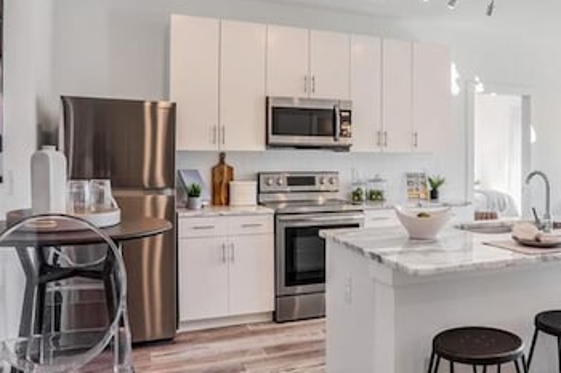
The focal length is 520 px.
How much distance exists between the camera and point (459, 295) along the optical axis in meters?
2.24

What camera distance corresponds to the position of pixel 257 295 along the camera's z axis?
420cm

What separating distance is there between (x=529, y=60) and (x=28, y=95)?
5.08 metres

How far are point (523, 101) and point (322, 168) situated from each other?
280 centimetres

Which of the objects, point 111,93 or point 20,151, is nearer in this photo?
point 20,151

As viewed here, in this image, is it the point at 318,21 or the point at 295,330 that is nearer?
the point at 295,330

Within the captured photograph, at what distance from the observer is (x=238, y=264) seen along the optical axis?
13.6 ft

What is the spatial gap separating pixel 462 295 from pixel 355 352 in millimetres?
633

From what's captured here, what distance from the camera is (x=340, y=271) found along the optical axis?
2.68 meters

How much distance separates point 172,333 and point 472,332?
96.0 inches

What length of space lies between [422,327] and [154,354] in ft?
7.05

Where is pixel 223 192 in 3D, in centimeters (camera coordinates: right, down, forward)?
(-45, 5, 453)

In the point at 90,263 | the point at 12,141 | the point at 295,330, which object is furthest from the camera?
the point at 295,330

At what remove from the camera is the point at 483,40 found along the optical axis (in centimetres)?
542

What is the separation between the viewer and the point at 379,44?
461 cm

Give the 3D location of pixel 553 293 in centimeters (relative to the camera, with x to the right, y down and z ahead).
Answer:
(135, 53, 241)

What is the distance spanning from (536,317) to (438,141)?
2.88 m

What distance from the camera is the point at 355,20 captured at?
193 inches

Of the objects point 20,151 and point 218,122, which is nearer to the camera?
point 20,151

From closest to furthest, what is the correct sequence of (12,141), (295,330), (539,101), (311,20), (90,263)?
(90,263) < (12,141) < (295,330) < (311,20) < (539,101)

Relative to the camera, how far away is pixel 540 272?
236cm

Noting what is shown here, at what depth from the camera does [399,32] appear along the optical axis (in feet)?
16.6

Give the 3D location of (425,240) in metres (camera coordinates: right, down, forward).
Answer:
(0.72, 0.27, 2.49)
